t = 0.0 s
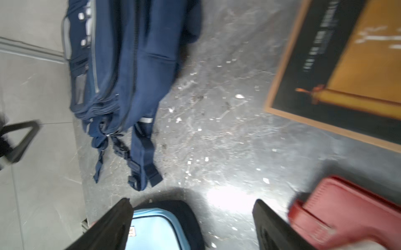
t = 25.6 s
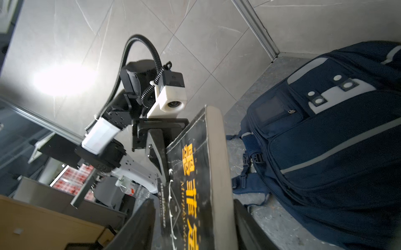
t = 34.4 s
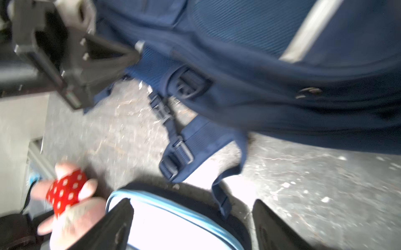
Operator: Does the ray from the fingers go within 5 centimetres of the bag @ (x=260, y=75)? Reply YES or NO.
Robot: NO
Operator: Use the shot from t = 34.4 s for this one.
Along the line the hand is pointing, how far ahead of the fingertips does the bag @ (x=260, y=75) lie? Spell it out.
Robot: five centimetres
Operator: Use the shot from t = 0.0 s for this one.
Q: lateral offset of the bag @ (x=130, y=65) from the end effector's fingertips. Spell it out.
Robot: left by eight centimetres
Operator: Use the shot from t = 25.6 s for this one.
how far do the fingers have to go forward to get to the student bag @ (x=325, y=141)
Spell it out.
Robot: eighteen centimetres
